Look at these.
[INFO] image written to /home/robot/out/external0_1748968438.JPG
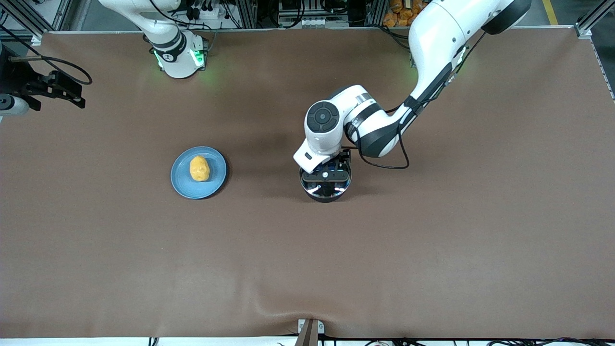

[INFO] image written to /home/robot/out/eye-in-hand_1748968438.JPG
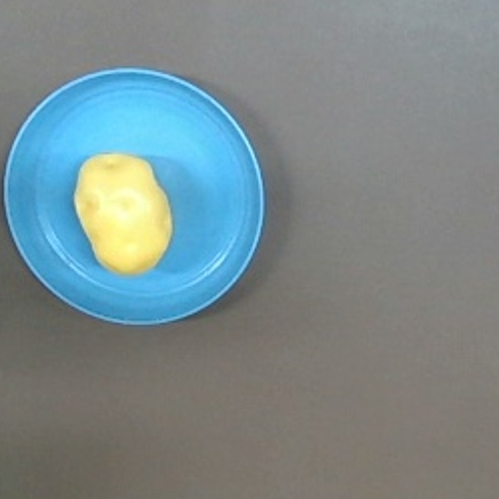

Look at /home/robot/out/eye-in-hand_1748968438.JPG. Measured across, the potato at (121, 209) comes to 6.3 cm.
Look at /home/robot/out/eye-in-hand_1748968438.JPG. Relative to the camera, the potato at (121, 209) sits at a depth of 55.5 cm.
